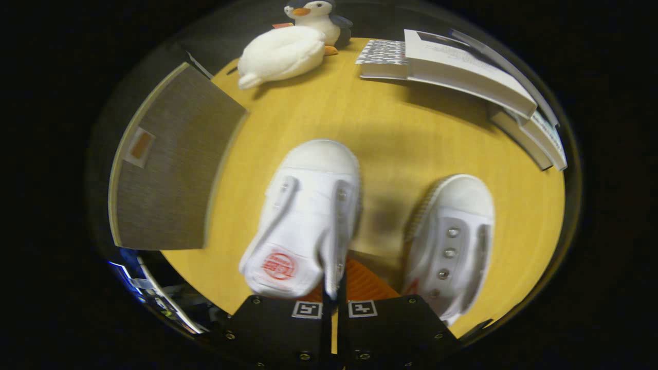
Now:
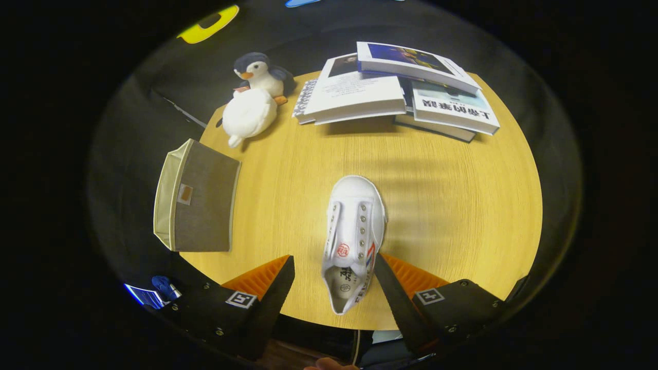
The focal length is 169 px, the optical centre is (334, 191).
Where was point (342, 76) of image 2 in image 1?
[446, 46]
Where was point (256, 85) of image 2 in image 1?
[306, 24]
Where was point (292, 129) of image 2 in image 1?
[345, 82]
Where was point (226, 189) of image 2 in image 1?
[213, 149]
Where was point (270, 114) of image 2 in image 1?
[317, 55]
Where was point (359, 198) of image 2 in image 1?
[486, 217]
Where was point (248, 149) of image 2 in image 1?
[264, 97]
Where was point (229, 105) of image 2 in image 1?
[259, 38]
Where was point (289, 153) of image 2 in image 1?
[337, 110]
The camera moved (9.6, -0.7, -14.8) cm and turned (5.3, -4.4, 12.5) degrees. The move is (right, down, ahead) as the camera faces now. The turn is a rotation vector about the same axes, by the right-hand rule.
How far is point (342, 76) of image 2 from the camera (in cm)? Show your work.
In image 1: (446, 46)
Lens distortion: too large to triangulate
Depth: about 25.1 cm
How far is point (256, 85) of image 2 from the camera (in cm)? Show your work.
In image 1: (306, 24)
Lens distortion: too large to triangulate
Depth: about 33.4 cm
